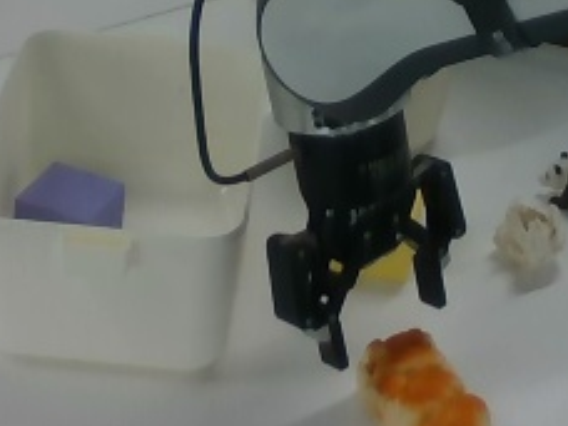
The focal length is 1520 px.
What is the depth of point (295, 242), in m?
0.94
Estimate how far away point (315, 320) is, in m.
0.96
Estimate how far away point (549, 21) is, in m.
0.70
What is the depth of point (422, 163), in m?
1.01
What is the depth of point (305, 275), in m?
0.94
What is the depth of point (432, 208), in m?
1.03
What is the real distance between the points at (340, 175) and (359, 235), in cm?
5.1
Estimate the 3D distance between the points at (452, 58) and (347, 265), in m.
0.26
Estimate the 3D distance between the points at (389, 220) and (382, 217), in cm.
0.5
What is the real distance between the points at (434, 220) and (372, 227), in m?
0.09
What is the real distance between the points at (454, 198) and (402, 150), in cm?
8.9
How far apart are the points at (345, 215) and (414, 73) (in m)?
0.22
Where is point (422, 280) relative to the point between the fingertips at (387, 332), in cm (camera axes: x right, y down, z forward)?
2.5, -3.3, 2.1
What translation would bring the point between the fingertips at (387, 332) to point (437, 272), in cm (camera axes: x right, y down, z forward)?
3.4, -4.0, 0.3
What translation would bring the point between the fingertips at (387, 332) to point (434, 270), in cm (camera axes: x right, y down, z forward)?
3.2, -4.1, 0.4
